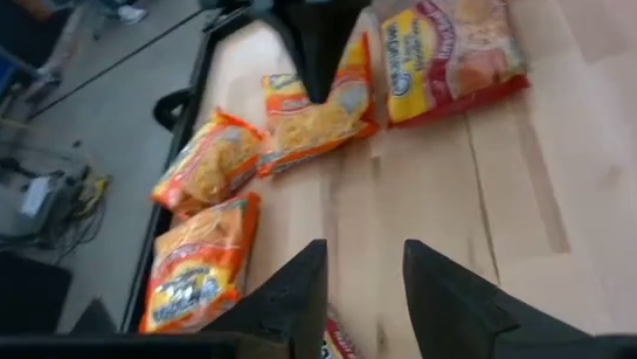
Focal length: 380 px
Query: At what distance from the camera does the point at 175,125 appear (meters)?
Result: 0.541
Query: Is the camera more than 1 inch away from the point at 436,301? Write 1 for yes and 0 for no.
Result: 1
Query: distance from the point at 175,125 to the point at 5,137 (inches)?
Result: 163.0
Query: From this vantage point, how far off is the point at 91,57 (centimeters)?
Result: 418.7
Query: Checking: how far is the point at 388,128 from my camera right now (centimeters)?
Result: 32.3
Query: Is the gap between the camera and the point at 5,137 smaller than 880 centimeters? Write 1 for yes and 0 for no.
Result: 1
